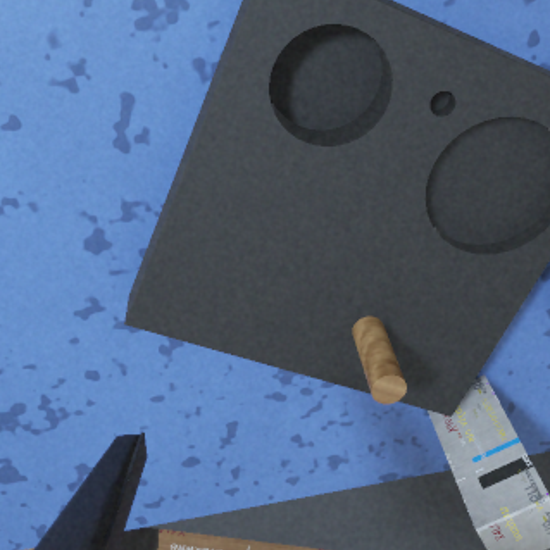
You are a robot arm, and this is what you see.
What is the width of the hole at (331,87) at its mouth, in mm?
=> Around 39 mm
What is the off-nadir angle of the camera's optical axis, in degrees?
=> Around 30 deg
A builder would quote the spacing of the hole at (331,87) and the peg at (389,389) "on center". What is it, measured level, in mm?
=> Around 94 mm
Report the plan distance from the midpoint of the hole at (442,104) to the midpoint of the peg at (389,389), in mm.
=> Around 89 mm
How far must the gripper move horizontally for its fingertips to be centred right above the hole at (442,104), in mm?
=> Around 57 mm
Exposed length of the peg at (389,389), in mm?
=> Around 35 mm
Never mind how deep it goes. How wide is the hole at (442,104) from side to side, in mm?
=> Around 9 mm
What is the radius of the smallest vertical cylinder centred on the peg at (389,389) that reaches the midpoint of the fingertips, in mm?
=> Around 58 mm
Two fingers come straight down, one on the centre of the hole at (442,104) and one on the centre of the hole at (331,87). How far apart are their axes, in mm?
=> Around 37 mm
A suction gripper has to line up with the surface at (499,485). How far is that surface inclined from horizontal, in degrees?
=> Around 90 deg
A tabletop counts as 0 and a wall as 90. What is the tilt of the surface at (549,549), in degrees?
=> Around 0 deg
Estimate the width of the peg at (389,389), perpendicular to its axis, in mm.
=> Around 12 mm
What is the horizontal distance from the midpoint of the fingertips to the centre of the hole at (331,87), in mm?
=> Around 42 mm
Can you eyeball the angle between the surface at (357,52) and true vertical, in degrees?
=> Around 90 deg
